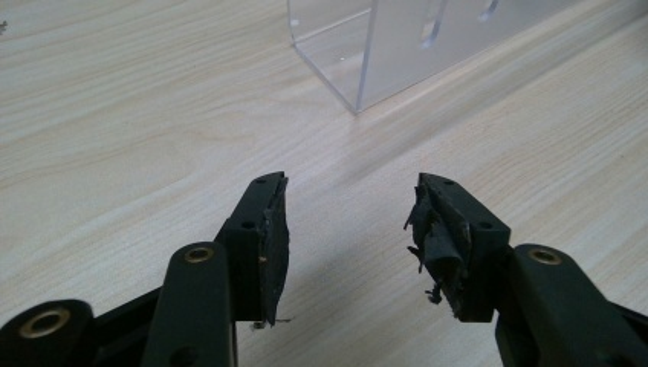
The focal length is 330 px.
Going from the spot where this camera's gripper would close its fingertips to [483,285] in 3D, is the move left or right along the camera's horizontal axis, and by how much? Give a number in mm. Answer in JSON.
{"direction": "right", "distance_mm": 26}

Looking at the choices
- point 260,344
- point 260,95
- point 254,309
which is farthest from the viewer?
point 260,95

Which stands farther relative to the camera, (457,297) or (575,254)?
(575,254)

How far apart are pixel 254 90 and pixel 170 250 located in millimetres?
99

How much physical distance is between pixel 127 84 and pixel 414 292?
194mm

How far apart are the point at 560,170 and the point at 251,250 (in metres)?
0.171

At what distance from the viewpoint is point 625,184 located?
0.167m

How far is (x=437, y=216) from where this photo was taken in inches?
3.47

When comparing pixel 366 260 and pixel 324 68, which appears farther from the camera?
pixel 324 68

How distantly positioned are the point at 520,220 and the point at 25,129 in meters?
0.259

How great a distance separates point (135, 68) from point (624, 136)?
0.938 ft

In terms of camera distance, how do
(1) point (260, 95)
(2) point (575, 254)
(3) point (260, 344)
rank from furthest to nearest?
(1) point (260, 95) > (2) point (575, 254) > (3) point (260, 344)

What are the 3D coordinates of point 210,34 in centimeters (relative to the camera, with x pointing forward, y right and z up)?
(21.7, -7.5, 9.8)

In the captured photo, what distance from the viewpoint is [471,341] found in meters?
0.130

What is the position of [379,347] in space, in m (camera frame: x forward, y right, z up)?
(0.129, 0.022, -0.064)

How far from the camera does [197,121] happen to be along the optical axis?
0.182m

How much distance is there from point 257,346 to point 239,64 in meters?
0.158

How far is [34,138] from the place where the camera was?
175mm

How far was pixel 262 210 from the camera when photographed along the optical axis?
82 mm

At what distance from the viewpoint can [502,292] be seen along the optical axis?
72 mm

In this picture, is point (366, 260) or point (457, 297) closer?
point (457, 297)

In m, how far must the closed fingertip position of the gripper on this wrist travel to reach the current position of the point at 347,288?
0.045

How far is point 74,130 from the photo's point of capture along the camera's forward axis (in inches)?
6.99

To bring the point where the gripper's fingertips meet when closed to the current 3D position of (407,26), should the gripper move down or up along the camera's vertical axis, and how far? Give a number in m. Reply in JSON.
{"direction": "up", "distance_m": 0.079}

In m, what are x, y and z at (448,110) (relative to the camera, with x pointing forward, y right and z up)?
(0.189, 0.071, 0.042)

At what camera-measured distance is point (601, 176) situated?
0.170 metres

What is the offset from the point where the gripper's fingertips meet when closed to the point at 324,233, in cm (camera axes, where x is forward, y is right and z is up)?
(3.8, -0.9, -1.5)
